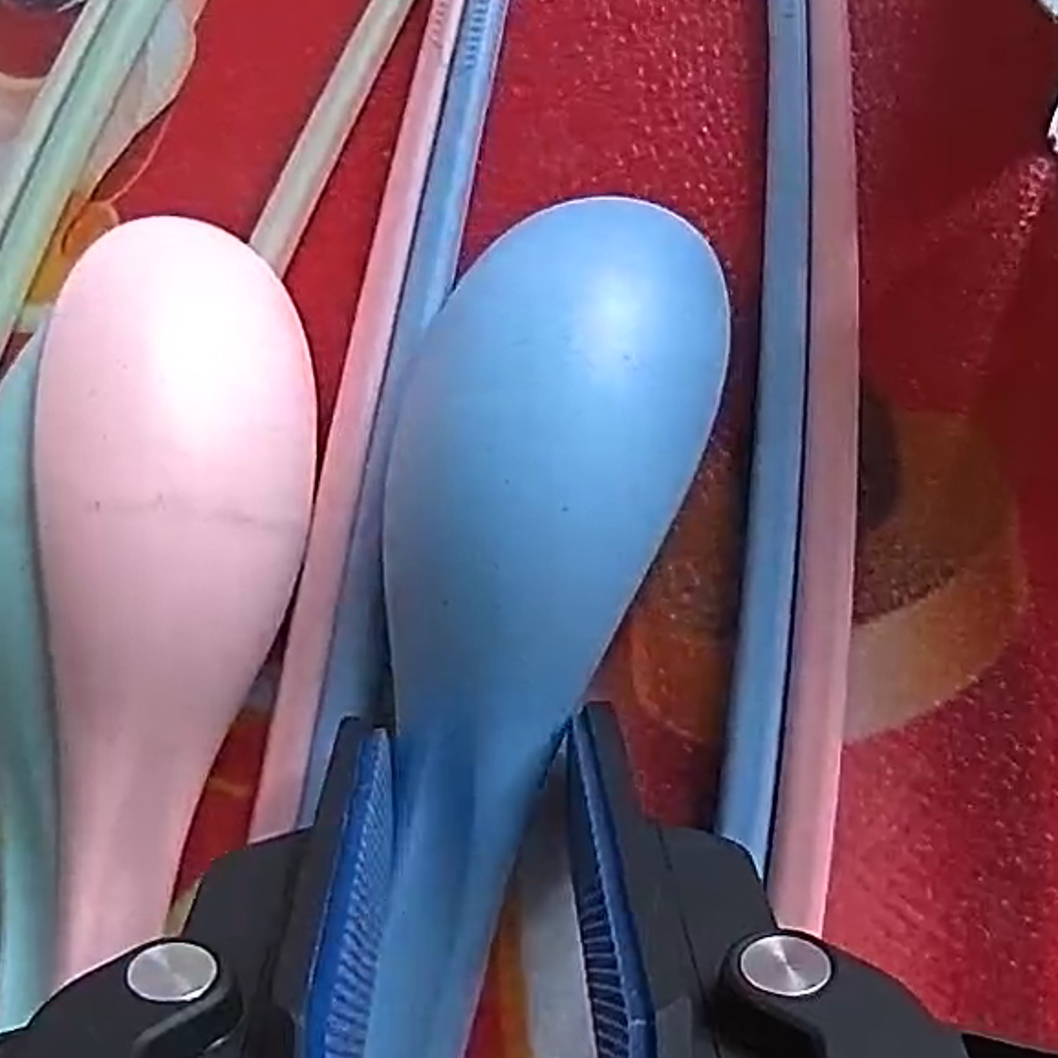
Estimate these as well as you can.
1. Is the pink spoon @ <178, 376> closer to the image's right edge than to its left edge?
no
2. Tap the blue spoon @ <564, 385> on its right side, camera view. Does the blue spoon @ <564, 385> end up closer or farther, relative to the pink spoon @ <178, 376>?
closer
